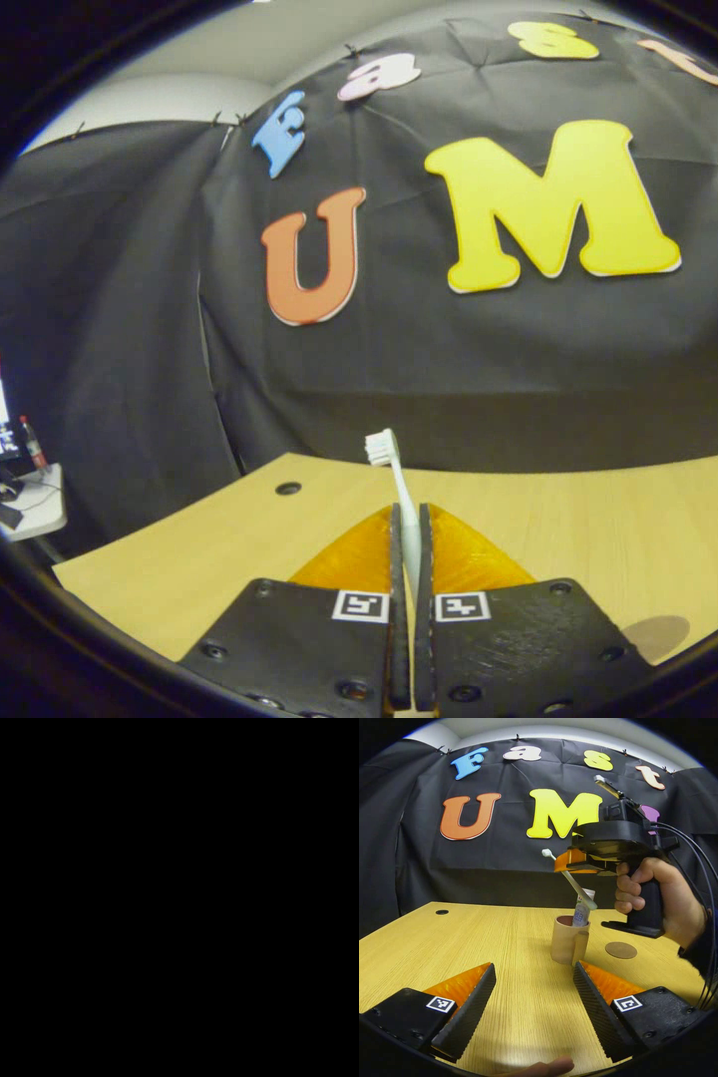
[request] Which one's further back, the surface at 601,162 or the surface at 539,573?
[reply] the surface at 601,162
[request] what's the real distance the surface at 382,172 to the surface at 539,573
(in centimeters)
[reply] ~79.9 cm
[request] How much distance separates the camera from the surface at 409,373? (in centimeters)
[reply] ~57.5 cm
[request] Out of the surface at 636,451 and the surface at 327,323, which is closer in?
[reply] the surface at 636,451
